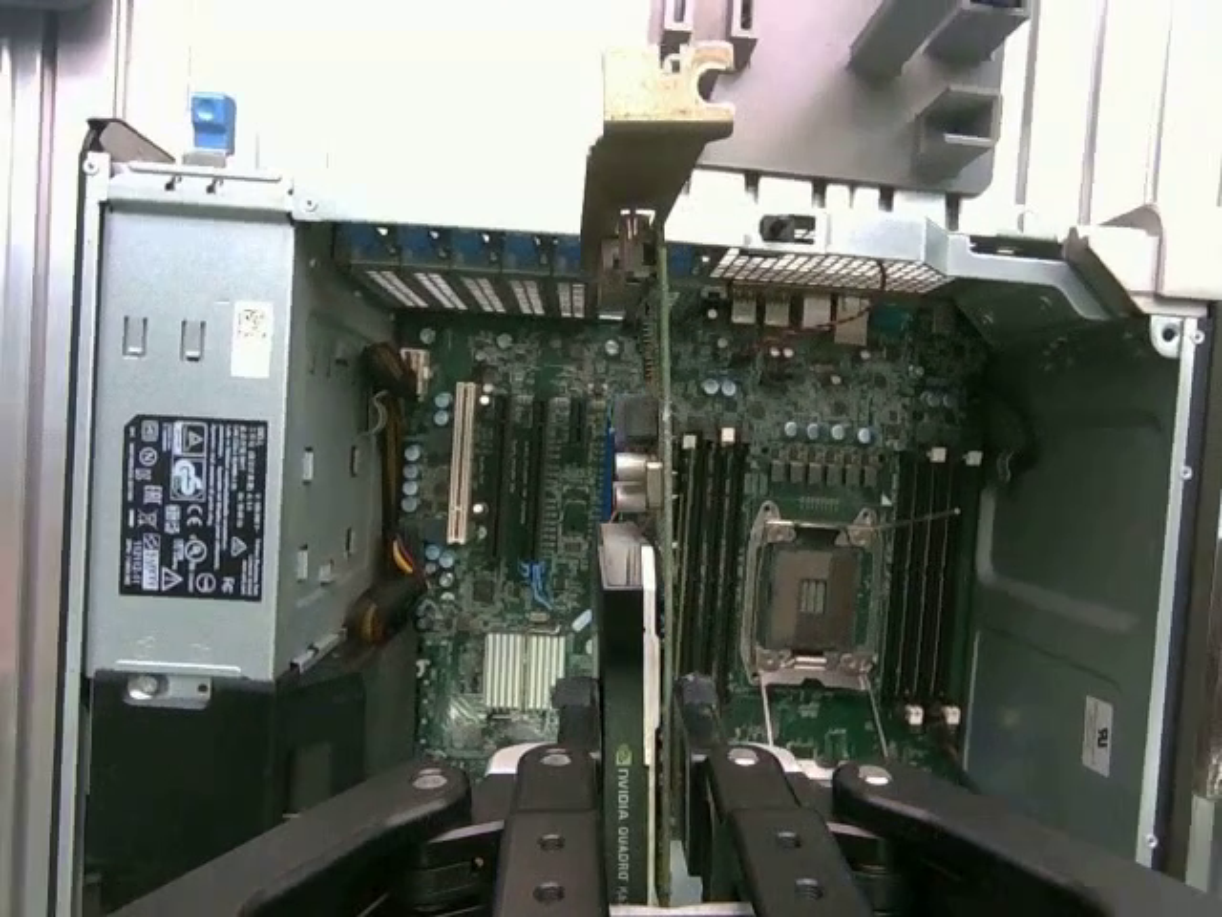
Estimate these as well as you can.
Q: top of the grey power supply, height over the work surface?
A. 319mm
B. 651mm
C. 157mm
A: C.
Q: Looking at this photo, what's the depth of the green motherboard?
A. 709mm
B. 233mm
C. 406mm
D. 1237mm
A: C.
